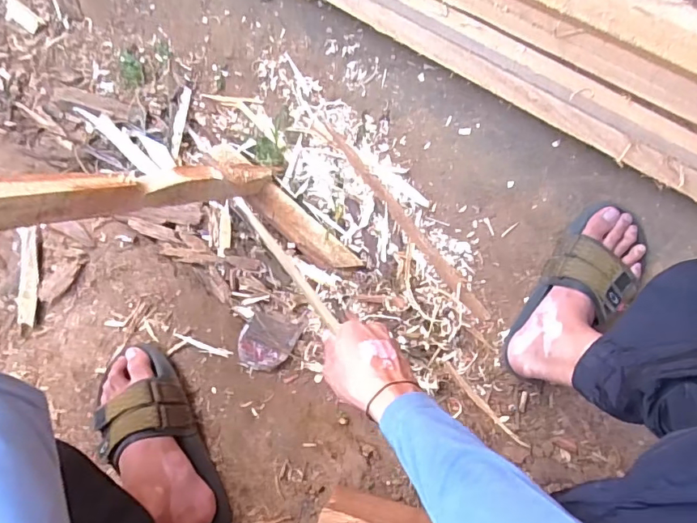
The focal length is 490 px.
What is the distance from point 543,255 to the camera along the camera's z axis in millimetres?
670

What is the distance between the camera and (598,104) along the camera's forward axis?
496 mm

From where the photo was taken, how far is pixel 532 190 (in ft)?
2.12

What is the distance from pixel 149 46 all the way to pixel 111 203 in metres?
0.41

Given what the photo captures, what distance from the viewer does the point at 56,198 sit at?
0.51 m

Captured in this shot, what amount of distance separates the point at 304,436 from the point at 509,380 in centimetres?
30.5

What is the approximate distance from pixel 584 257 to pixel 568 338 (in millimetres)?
114

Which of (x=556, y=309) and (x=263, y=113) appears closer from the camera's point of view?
(x=556, y=309)

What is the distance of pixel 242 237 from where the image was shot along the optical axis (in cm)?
77.1

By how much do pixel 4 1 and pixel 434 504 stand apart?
3.490ft

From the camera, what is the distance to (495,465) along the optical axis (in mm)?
363

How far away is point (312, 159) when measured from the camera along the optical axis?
766 millimetres

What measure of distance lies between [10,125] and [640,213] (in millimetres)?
974

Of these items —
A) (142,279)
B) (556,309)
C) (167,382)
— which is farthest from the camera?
(142,279)

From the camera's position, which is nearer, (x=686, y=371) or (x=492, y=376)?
(x=686, y=371)

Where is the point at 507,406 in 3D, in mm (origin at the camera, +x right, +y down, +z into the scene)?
(234, 213, 699)

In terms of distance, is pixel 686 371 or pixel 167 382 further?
pixel 167 382

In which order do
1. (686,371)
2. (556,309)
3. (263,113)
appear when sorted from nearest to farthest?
(686,371)
(556,309)
(263,113)

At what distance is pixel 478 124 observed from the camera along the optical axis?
0.66 metres

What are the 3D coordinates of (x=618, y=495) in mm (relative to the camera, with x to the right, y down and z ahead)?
(197, 170, 339)

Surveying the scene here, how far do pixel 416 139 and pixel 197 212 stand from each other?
13.91 inches

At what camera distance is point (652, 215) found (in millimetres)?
613

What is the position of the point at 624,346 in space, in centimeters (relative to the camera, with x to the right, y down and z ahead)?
(28.6, 8.7, 48.1)
